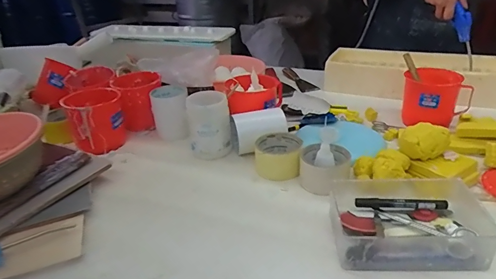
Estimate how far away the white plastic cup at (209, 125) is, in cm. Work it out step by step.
Edges: (204, 91), (213, 159)
Actual size: about 14.0 cm
Size in the image = sqrt((213 - 204)^2 + (159 - 91)^2) = 69 px
Focal length: about 390 px
Depth = focal length * actual size / size in the image = 390 * 14.0 / 69 = 79.1 cm
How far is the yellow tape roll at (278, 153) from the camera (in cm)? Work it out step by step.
Edges: (254, 149), (301, 149)
Actual size: about 8.9 cm
Size in the image = 301 - 254 = 47 px
Depth = focal length * actual size / size in the image = 390 * 8.9 / 47 = 73.9 cm
